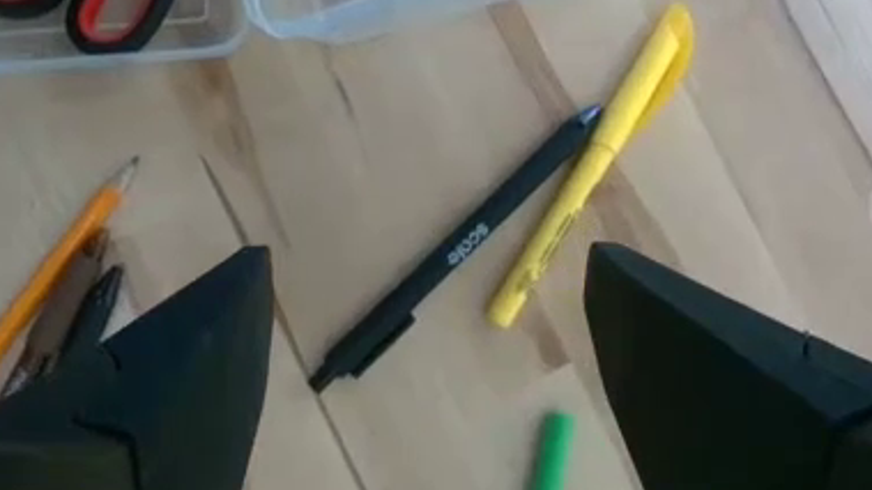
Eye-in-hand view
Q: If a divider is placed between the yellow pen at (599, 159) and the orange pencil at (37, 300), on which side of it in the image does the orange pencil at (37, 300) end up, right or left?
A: left
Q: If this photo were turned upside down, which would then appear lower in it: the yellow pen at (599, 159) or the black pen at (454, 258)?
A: the yellow pen
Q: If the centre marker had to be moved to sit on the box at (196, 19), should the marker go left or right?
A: left
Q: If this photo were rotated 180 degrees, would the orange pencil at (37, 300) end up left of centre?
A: no
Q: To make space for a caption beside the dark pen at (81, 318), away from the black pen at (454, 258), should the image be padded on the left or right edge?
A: left
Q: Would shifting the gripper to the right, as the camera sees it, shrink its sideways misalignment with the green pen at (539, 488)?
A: yes
